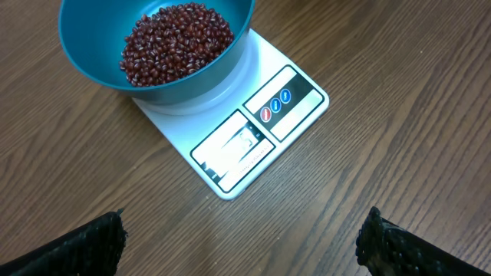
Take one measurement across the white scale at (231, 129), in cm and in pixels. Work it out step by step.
Actual span ≈ 15.1 cm
Edges: (180, 153), (286, 57)
Apparent span = √((286 - 180)² + (153 - 57)²) = 143 px
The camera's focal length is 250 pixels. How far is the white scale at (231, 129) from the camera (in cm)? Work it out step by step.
Distance = focal length · actual span / apparent span = 250 · 15.1 / 143 = 26.4 cm
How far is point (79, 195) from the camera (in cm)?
26.7
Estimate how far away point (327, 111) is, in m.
0.270
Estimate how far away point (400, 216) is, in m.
0.232
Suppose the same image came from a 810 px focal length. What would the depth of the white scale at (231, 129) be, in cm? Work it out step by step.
Distance = focal length · actual span / apparent span = 810 · 15.1 / 143 = 85.5 cm
